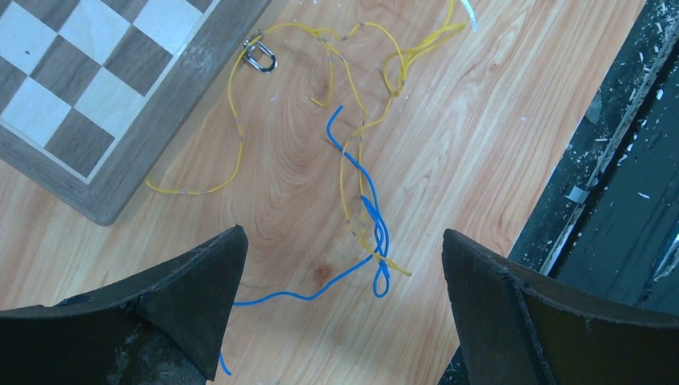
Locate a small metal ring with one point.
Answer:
(260, 58)

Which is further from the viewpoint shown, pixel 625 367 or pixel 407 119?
pixel 407 119

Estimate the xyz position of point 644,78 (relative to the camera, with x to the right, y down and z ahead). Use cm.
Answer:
(22.5, -8.8, 25.8)

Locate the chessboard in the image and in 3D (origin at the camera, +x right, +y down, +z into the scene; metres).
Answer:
(80,96), at (-0.159, -0.059, 0.206)

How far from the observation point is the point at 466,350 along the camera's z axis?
11.9 cm

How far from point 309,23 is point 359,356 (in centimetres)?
23.6

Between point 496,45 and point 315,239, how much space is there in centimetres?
18.4

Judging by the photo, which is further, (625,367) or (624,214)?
(624,214)

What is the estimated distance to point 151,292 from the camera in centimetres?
7.9

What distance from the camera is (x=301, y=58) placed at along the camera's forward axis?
0.233m

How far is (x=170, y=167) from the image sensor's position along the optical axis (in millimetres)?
236

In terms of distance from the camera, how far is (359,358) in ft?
0.830

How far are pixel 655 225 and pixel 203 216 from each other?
32.3 cm

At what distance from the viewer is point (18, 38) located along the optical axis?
0.201 m

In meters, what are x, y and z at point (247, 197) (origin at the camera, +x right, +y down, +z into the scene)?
(-0.068, 0.001, 0.240)

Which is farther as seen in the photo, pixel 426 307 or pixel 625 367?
pixel 426 307

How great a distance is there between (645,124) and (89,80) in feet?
1.212

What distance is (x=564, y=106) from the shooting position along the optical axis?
242mm

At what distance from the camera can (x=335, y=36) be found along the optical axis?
0.232 m

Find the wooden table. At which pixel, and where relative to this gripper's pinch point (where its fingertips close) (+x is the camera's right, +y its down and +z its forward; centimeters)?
[496,120], offset (10.6, -7.0, 9.2)
